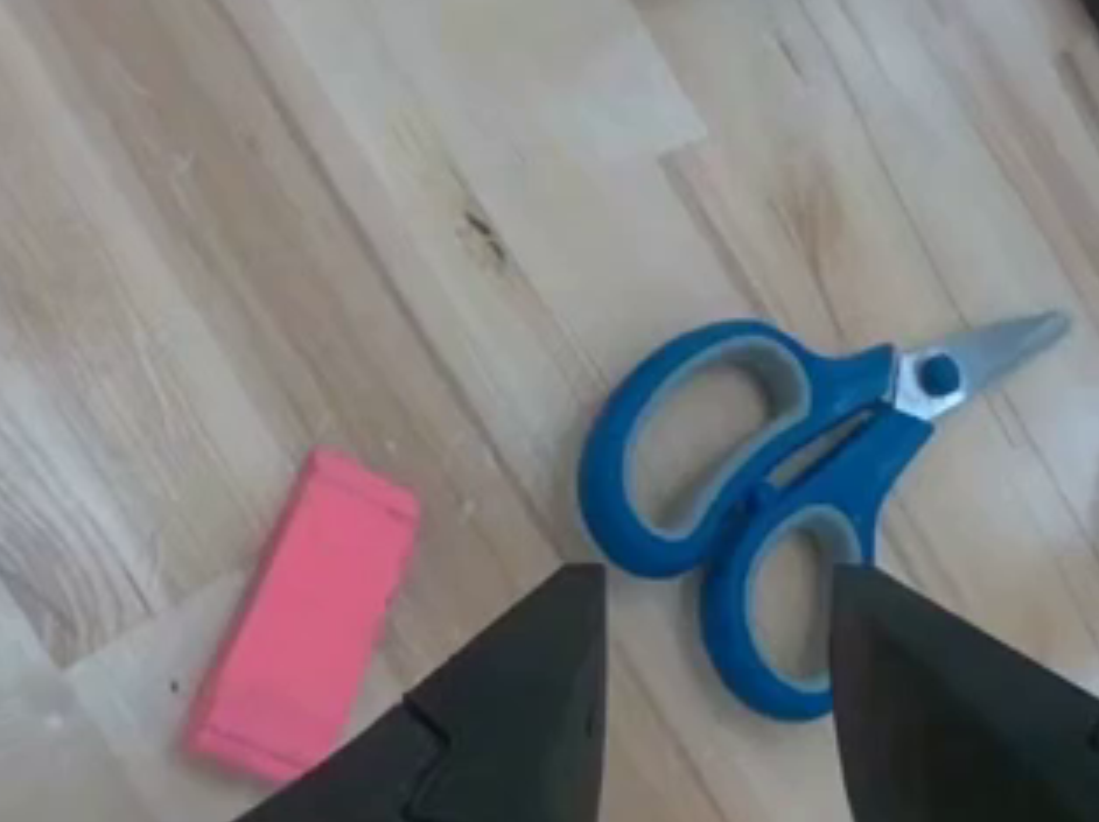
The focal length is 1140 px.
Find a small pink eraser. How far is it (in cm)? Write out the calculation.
Location: (278, 694)
Endpoints: (244, 771), (380, 476)
Size in the image = sqrt((380 - 244)^2 + (771 - 476)^2) = 325 px
Actual size: about 4.8 cm
Depth = focal length * actual size / size in the image = 1140 * 4.8 / 325 = 16.8 cm
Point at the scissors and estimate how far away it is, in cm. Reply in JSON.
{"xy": [883, 390], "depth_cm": 25.6}
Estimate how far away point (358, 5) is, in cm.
21.3
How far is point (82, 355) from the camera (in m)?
0.163
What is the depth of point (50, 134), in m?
0.170
